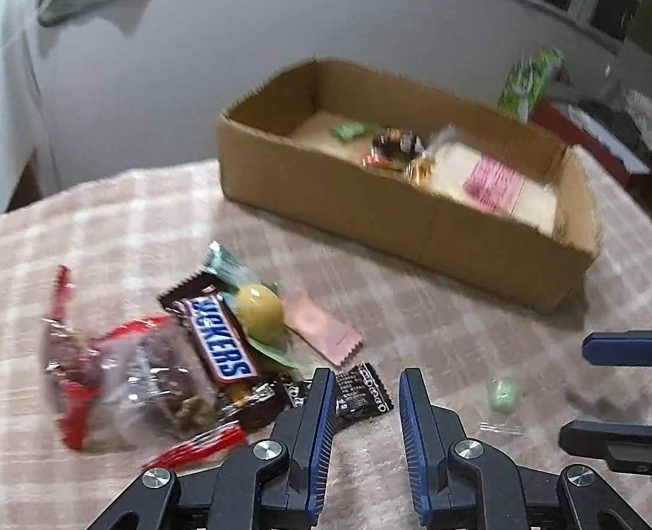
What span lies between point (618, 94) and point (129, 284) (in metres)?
1.444

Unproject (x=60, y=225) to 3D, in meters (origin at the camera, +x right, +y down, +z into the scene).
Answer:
(-0.205, -0.033, 0.229)

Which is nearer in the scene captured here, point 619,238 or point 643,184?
point 619,238

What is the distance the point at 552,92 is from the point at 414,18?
422 millimetres

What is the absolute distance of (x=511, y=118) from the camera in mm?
289

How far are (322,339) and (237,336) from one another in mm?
46

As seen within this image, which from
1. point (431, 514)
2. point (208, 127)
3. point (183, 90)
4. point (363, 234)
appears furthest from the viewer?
point (208, 127)

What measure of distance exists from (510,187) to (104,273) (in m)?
0.282

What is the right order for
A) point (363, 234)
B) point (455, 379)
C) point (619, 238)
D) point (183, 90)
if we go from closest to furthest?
point (455, 379) → point (363, 234) → point (619, 238) → point (183, 90)

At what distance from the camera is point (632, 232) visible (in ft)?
1.019

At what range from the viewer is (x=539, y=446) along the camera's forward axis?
0.156 meters

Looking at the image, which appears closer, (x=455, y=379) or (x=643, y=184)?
(x=455, y=379)

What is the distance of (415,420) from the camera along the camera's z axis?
0.288ft

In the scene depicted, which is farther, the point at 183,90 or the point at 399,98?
the point at 183,90

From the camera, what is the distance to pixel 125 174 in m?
0.272

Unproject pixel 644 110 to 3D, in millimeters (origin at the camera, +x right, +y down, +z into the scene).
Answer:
(1033, -546, 805)

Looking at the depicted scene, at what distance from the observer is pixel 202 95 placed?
621 mm

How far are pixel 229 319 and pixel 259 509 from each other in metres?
0.119

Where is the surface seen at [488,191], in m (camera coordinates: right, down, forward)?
(0.109, -0.051, 0.232)

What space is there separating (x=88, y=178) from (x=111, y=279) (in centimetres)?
60.1

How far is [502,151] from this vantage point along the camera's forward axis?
0.309m

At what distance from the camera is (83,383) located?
0.422ft

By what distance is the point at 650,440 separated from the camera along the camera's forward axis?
0.083m
